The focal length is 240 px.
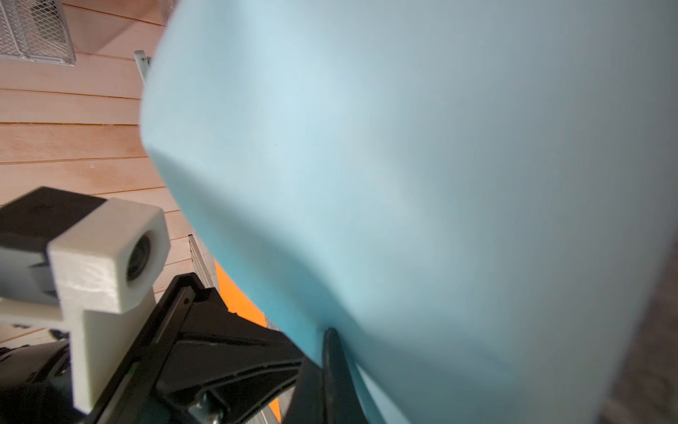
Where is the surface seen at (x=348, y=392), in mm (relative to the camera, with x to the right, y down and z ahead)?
(6, 46, 64)

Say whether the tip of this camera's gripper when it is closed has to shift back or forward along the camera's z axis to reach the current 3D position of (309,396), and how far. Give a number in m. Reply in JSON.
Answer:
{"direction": "back", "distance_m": 0.031}

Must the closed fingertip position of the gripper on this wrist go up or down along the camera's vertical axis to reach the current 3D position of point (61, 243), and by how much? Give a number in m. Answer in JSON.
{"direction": "up", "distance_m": 0.041}

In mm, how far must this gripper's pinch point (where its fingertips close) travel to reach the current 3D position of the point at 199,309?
77

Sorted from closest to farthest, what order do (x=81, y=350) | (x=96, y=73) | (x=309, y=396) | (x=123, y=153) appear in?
(x=309, y=396)
(x=81, y=350)
(x=96, y=73)
(x=123, y=153)

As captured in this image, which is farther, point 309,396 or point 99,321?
point 99,321

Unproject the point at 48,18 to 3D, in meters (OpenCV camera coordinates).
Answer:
(-0.401, -0.258, 0.341)

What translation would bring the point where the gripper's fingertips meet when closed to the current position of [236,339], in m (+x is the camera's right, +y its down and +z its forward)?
(-0.045, 0.010, 0.023)

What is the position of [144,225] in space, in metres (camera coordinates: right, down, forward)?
(-0.069, 0.006, 0.090)

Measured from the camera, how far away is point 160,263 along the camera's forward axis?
0.101 meters

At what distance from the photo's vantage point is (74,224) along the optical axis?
0.079 m

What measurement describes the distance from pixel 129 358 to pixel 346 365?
10.7 cm

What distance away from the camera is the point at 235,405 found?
13.0 cm

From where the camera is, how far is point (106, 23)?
0.436 meters

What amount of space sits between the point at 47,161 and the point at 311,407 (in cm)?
66.3

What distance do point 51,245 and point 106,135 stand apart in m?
0.575

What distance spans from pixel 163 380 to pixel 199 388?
15 millimetres

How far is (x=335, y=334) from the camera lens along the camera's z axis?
3.38 inches

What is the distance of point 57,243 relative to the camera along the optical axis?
0.070 m

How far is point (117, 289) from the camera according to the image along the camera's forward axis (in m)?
0.081

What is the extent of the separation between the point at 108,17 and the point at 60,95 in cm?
16.0

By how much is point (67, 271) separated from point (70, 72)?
1.913 feet

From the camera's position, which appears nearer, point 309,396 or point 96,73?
point 309,396

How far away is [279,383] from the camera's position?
0.128 meters

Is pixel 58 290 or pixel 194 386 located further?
pixel 194 386

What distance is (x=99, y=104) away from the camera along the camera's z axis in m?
0.465

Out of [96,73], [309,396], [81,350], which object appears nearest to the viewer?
[309,396]
